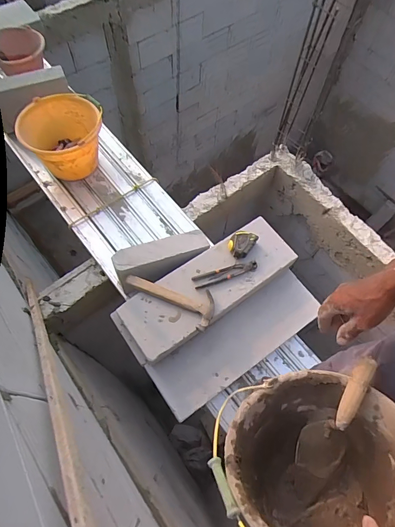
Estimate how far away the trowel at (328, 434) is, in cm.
59.3
